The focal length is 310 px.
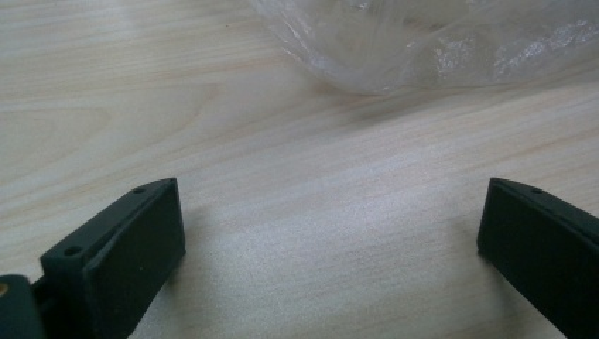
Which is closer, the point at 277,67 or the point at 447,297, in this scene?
the point at 447,297

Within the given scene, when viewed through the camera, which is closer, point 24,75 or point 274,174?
point 274,174

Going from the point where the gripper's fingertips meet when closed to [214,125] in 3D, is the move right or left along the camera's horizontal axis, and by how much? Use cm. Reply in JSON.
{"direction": "left", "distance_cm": 4.4}

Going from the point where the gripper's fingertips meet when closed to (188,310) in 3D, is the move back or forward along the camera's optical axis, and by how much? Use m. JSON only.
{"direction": "back", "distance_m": 0.019}

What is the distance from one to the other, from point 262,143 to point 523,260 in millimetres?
88

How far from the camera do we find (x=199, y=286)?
97 millimetres

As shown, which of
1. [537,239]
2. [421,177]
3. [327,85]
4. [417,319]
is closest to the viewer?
[537,239]

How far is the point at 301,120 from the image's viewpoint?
0.124m

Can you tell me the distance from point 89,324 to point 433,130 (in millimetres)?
121

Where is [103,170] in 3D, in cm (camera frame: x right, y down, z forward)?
(-7.3, 0.0, 11.4)

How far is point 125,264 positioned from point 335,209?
6.7 cm

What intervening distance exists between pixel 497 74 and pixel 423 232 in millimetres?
84

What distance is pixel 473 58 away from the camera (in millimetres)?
131

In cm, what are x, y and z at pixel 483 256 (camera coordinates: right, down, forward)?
(6.1, 2.9, 10.2)

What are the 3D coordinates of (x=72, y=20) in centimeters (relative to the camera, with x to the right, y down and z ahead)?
(-11.4, -7.5, 15.2)

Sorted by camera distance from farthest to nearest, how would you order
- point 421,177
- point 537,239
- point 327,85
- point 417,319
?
point 327,85, point 421,177, point 417,319, point 537,239

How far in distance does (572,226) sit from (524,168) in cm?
6.2

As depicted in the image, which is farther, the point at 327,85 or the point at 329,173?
the point at 327,85

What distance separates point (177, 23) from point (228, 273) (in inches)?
4.90

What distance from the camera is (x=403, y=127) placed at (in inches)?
4.82

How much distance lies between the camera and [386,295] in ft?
0.315

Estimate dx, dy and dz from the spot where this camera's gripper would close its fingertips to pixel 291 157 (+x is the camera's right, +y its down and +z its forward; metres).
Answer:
(-0.013, -0.012, 0.003)

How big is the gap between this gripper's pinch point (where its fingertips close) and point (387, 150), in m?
0.029

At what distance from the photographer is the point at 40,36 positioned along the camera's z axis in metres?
0.147

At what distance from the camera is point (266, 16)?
0.494ft

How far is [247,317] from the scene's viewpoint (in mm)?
92

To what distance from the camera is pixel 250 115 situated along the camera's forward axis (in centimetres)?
12.6
